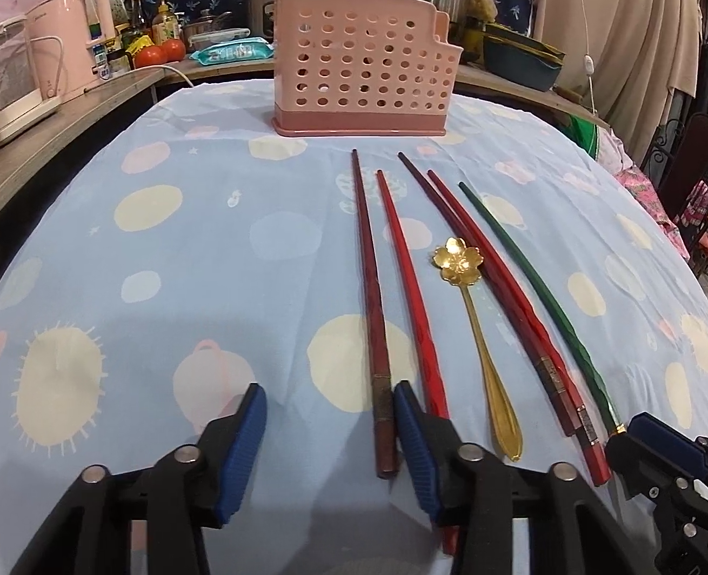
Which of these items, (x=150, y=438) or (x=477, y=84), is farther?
(x=477, y=84)

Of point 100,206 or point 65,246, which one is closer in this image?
point 65,246

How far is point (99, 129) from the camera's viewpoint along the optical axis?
0.991ft

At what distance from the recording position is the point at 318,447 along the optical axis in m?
0.11

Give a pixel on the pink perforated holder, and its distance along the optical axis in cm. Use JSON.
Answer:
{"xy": [358, 77], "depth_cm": 25.6}

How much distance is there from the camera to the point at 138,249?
6.55 inches

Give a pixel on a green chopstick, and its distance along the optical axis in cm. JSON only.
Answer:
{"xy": [549, 301], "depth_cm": 16.7}

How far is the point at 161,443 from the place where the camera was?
9.9 cm

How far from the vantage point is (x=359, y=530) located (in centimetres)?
8.9

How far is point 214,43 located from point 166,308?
77.4 cm

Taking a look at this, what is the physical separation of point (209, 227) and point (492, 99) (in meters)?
0.73

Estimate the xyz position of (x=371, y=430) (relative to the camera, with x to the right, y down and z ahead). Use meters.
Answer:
(0.007, 0.053, 0.116)

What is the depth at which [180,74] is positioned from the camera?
0.45 m

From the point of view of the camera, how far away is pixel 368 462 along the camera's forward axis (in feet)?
0.35

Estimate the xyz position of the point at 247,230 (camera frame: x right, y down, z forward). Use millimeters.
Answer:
(-61, -34, 184)

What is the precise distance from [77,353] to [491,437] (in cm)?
19.0

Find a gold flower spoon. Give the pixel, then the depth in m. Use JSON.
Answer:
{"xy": [462, 260], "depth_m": 0.174}

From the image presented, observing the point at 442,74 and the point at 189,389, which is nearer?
the point at 189,389

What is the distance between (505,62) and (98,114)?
877 millimetres

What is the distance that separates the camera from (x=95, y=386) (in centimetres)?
10.8

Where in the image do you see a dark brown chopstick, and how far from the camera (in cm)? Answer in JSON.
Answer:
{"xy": [370, 308], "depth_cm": 15.3}

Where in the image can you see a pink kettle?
(67,44)

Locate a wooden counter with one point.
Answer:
(2,168)
